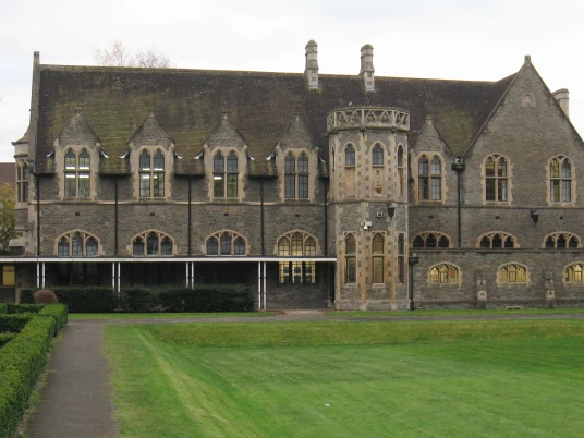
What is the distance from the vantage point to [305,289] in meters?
44.5

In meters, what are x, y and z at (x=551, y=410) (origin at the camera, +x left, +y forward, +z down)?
(-5.24, 17.72, 3.86)

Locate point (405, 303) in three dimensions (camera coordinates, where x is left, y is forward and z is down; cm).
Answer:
(-534, 4141, 396)

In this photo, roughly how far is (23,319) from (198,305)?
12.9m

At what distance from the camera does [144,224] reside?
145 ft

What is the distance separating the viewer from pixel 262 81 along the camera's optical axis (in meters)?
49.0

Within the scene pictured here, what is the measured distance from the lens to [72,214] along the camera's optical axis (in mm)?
43627

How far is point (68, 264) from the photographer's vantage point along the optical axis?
1702 inches

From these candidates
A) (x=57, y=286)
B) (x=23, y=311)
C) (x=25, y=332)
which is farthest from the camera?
(x=57, y=286)

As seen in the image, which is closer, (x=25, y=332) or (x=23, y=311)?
(x=25, y=332)

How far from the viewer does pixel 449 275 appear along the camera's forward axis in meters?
42.4

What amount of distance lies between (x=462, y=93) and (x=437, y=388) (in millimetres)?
33039

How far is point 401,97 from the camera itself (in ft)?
163

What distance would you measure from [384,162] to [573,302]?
11.8 m

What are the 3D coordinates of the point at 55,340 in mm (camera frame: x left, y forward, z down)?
(7002, 26260, 3592)

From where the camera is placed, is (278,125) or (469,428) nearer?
(469,428)

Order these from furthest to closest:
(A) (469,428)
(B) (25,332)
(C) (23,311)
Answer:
(C) (23,311)
(B) (25,332)
(A) (469,428)

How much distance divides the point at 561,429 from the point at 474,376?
20.7 feet

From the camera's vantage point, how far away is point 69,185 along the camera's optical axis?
1728 inches

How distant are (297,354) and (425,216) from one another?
20787 millimetres

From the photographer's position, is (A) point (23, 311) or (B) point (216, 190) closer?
(A) point (23, 311)

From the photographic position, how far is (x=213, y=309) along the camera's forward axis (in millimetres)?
39536

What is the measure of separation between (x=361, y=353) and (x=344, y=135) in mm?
16959
